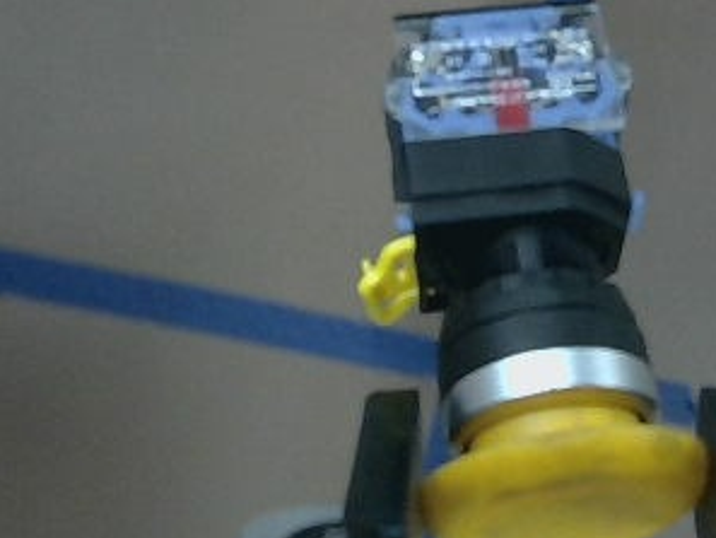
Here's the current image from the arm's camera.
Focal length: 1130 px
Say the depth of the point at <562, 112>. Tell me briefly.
The distance from the camera to the point at <562, 112> is 6.3 inches.

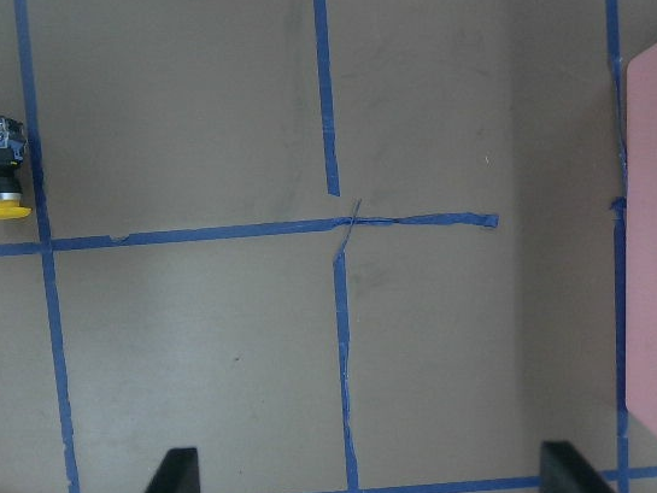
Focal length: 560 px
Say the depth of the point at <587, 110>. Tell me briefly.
The distance from the camera to the point at <587, 110> is 18.1 inches.

